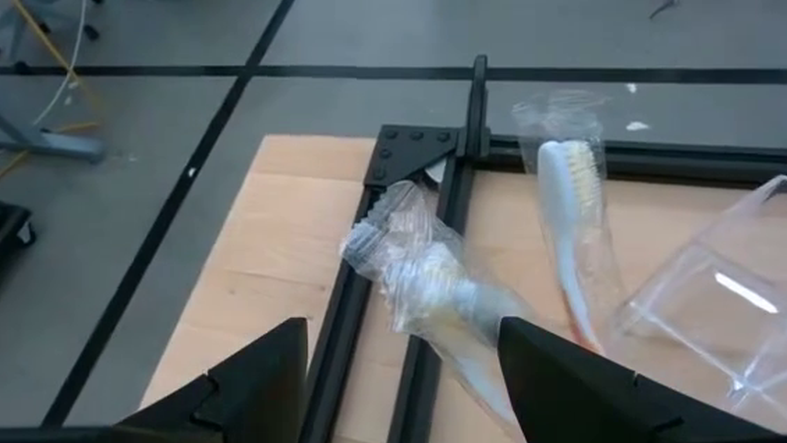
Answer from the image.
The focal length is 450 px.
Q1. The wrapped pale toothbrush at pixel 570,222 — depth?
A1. It's roughly 15.1cm from the lens.

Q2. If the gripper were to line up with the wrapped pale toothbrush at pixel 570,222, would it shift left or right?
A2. Right, no doubt.

